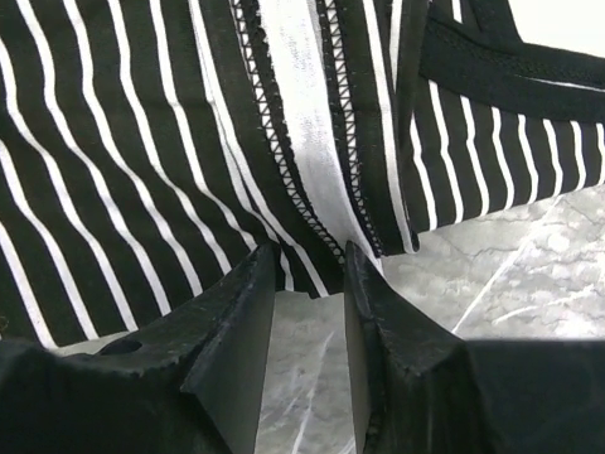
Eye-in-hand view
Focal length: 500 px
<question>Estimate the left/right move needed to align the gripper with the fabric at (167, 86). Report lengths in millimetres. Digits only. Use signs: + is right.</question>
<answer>-40</answer>
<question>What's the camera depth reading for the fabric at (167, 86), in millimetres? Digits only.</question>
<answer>140</answer>
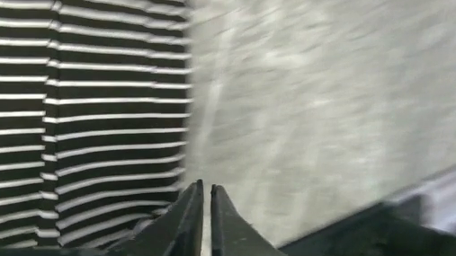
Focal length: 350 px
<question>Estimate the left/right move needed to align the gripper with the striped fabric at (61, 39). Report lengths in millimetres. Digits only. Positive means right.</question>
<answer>-83</answer>
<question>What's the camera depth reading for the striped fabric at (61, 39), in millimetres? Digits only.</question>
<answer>192</answer>
